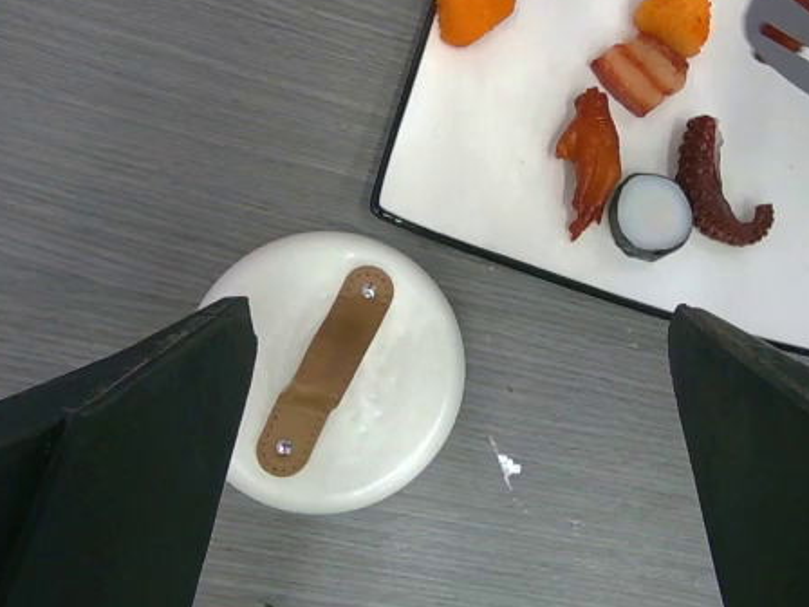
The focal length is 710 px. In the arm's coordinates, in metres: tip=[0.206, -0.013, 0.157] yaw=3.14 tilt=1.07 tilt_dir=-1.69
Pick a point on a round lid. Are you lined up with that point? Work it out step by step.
Round lid: pixel (334, 369)
Spot straight below the gripper: (396, 336)
Offset right in the image ≈ -0.023 m
Offset up in the image ≈ -0.012 m
Image right, in the arm's axes = (cos(yaw), sin(yaw)) = (cos(3.14), sin(3.14)) = (-1.000, 0.002)
Image up, in the arm's axes = (-sin(yaw), cos(yaw)) = (-0.002, -1.000)
Move = offset right * image right + offset up * image up = -0.023 * (-1.000, 0.002) + (-0.012) * (-0.002, -1.000) = (0.023, 0.012) m
Target = tip + move = (0.206, -0.013) + (0.023, 0.012) = (0.229, -0.001) m
Distance to move = sqrt(0.023^2 + 0.012^2) = 0.026 m
Lined up (within 0.02 m)? 0.026 >= 0.02, so no
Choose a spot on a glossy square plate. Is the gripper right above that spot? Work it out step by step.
Glossy square plate: pixel (506, 161)
Spot straight below the gripper: (396, 336)
Offset right in the image ≈ 0.046 m
Offset up in the image ≈ 0.073 m
Image right, in the arm's axes = (cos(yaw), sin(yaw)) = (cos(3.14), sin(3.14)) = (-1.000, 0.002)
Image up, in the arm's axes = (-sin(yaw), cos(yaw)) = (-0.002, -1.000)
Move = offset right * image right + offset up * image up = 0.046 * (-1.000, 0.002) + 0.073 * (-0.002, -1.000) = (-0.046, -0.073) m
Target = tip + move = (0.206, -0.013) + (-0.046, -0.073) = (0.160, -0.086) m
Distance to move = sqrt((-0.046)^2 + (-0.073)^2) = 0.086 m
Lined up (within 0.02 m)? 0.086 >= 0.02, so no
